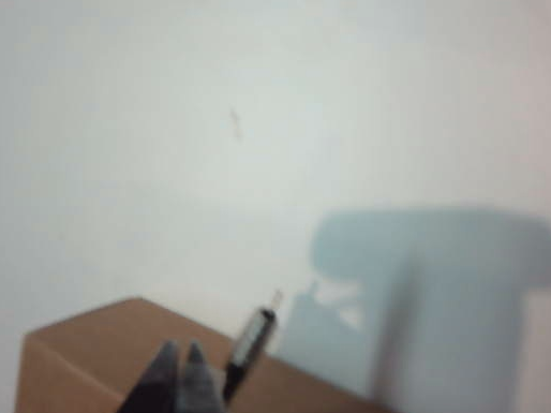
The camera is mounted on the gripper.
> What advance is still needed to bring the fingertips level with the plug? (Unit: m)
approximately 0.037 m
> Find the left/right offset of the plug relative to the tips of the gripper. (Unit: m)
0.016 m to the right
